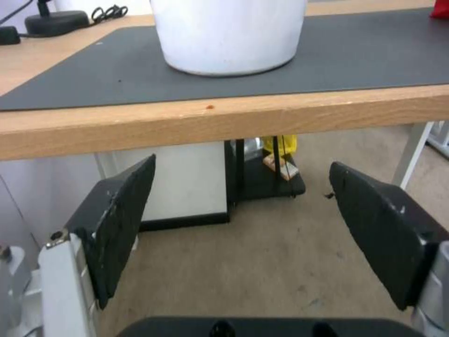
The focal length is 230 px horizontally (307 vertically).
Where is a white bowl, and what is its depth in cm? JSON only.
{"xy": [213, 38], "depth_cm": 24.2}
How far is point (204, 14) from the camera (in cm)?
23.2
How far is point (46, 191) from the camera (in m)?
0.987
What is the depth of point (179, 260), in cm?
103.3
